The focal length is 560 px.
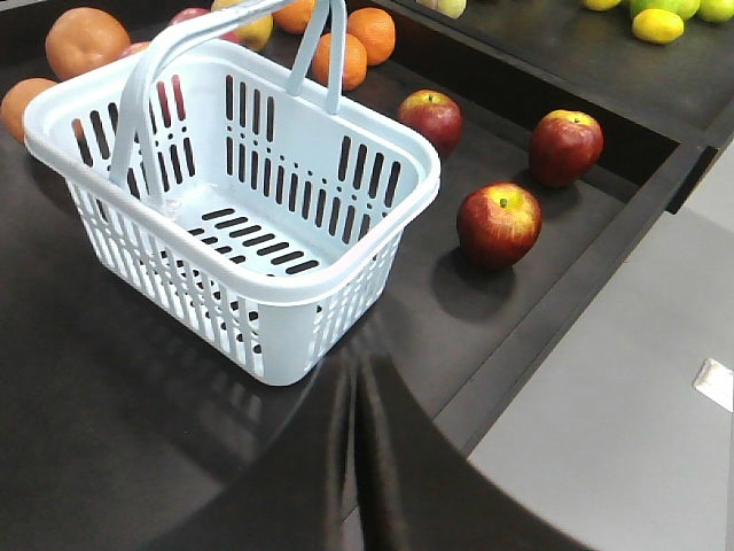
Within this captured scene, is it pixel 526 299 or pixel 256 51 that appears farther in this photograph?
pixel 256 51

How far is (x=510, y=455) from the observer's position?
1.06 m

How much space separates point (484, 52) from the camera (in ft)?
2.39

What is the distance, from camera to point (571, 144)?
60.9 cm

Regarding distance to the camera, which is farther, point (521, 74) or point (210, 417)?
point (521, 74)

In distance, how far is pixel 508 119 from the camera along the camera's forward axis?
75.0 centimetres

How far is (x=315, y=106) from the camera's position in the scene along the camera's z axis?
46.7 centimetres

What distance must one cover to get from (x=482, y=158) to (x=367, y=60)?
222 mm

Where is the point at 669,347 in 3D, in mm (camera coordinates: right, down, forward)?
(731, 222, 1354)

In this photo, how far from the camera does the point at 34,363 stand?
17.07 inches

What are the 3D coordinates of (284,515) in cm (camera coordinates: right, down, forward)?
(-0.8, 2.9, 6.4)

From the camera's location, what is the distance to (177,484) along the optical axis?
384 millimetres

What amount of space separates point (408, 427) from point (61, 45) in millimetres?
684

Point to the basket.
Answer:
(162, 256)

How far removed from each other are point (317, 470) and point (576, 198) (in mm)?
635

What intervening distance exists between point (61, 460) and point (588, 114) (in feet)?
2.07

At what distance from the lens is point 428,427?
8.8cm

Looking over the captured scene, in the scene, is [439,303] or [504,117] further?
[504,117]
